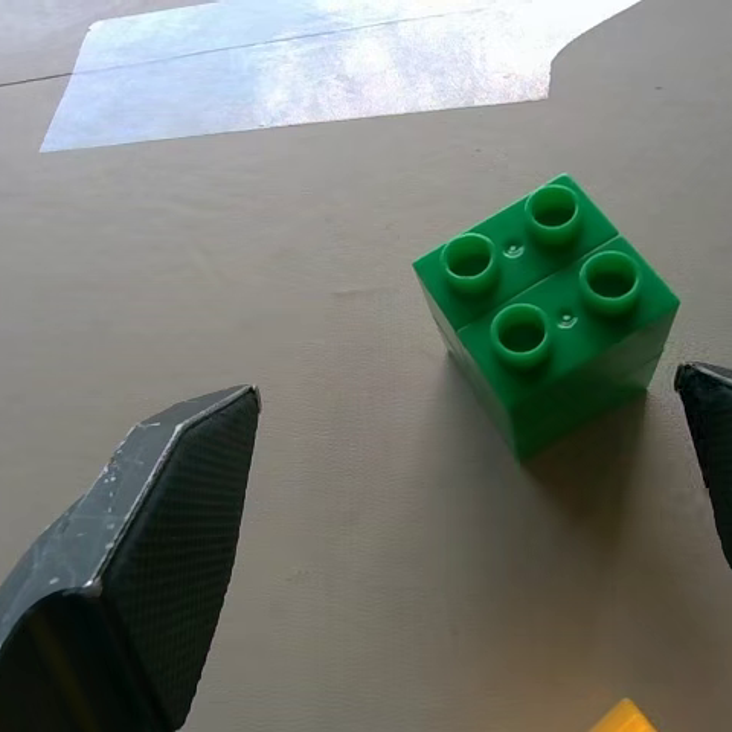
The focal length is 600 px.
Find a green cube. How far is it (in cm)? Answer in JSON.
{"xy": [554, 316], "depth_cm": 10.0}
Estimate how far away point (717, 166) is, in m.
0.15
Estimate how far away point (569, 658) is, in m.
0.11
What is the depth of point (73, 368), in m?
0.17
